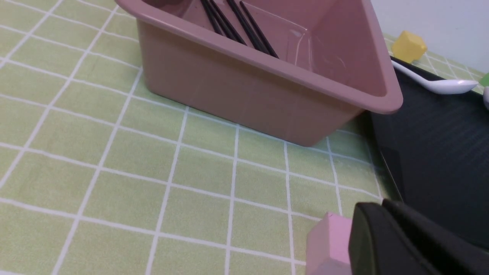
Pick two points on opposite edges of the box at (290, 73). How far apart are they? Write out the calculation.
Actual size ≈ 20.9 cm
Edges: (144, 73), (395, 73)
Apparent size = 395 − 144 = 251 px
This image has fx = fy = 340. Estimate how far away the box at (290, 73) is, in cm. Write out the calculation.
Distance from the camera = focal length × actual size / apparent size = 340 × 20.9 / 251 = 28.3 cm
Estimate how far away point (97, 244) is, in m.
0.203
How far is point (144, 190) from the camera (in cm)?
23.6
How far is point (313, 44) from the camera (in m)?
0.468
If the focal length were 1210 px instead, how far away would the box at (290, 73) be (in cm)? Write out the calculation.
Distance from the camera = focal length × actual size / apparent size = 1210 × 20.9 / 251 = 100.8 cm
